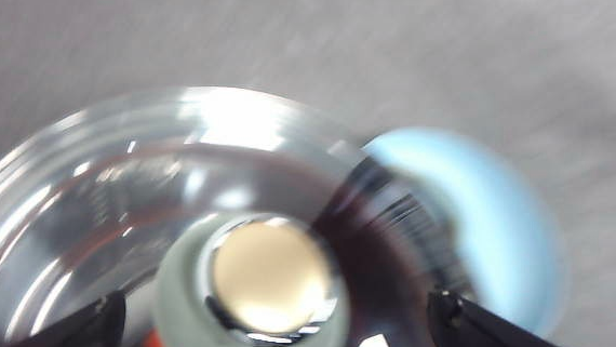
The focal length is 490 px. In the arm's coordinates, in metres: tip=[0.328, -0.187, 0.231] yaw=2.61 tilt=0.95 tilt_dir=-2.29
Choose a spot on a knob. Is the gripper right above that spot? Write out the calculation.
Knob: pixel (254, 306)
Where the gripper would land: (262, 327)
Gap right in the picture ≈ -0.003 m
Gap up in the picture ≈ 0.007 m
Picture right, in the arm's axes = (cos(yaw), sin(yaw)) = (cos(2.61), sin(2.61)) = (-0.862, 0.507)
Picture up, in the arm's axes = (-sin(yaw), cos(yaw)) = (-0.507, -0.862)
Move = gap right × picture right + gap up × picture up = -0.003 × (-0.862, 0.507) + 0.007 × (-0.507, -0.862) = (-0.001, -0.008) m
Target = tip + move = (0.328, -0.187) + (-0.001, -0.008) = (0.327, -0.195) m
Length of the move = √((-0.001)² + (-0.008)²) = 0.008 m
Lined up (within 0.02 m)? 0.008 < 0.02, so yes
